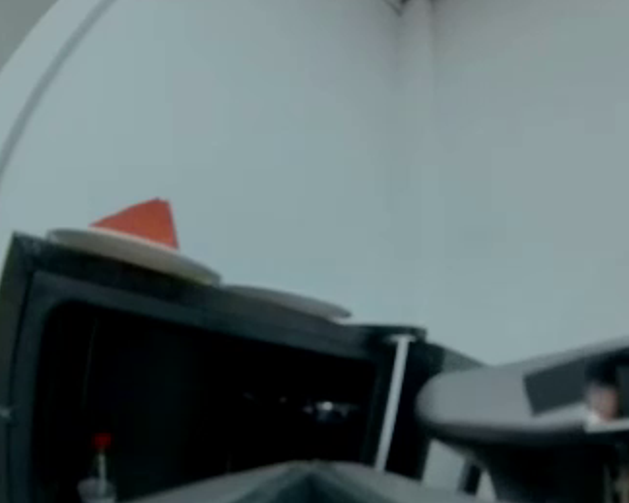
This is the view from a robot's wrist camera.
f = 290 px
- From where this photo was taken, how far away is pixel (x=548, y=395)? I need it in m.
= 0.080
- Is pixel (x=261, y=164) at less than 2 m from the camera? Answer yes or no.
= yes
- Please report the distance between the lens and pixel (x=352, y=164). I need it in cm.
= 88.4
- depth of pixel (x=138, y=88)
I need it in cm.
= 56.0
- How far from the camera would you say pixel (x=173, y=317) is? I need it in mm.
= 188
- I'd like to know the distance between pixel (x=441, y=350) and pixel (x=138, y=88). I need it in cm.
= 74.0
